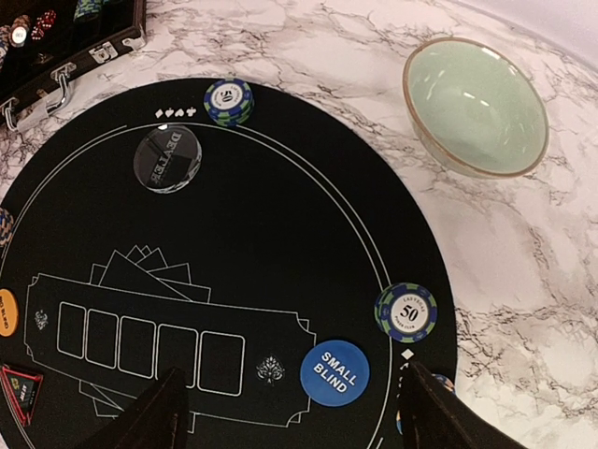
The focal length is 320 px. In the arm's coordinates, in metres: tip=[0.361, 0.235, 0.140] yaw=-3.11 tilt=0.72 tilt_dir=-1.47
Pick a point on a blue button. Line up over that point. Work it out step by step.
Blue button: pixel (334, 369)
Where the gripper would land: (303, 343)
Gap right in the image ≈ 0.021 m
Gap up in the image ≈ -0.019 m
Image right, in the arm's axes = (cos(yaw), sin(yaw)) = (cos(-3.11), sin(-3.11)) = (-1.000, -0.032)
Image up, in the arm's axes = (-sin(yaw), cos(yaw)) = (0.032, -1.000)
Move = gap right · image right + gap up · image up = 0.021 · (-1.000, -0.032) + (-0.019) · (0.032, -1.000) = (-0.022, 0.018) m
Goal = tip + move = (0.361, 0.235) + (-0.022, 0.018) = (0.339, 0.253) m
Distance to move = √((-0.022)² + 0.018²) = 0.028 m
Lined up before the move (within 0.02 m)? 0.028 ≥ 0.02, so no
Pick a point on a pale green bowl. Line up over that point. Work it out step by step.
Pale green bowl: pixel (478, 114)
Where the gripper would land: (303, 343)
Gap right in the image ≈ 0.147 m
Gap up in the image ≈ 0.166 m
Image right, in the arm's axes = (cos(yaw), sin(yaw)) = (cos(-3.11), sin(-3.11)) = (-1.000, -0.032)
Image up, in the arm's axes = (-sin(yaw), cos(yaw)) = (0.032, -1.000)
Move = gap right · image right + gap up · image up = 0.147 · (-1.000, -0.032) + 0.166 · (0.032, -1.000) = (-0.142, -0.171) m
Goal = tip + move = (0.361, 0.235) + (-0.142, -0.171) = (0.219, 0.064) m
Distance to move = √((-0.142)² + (-0.171)²) = 0.222 m
Lined up before the move (within 0.02 m)? 0.222 ≥ 0.02, so no
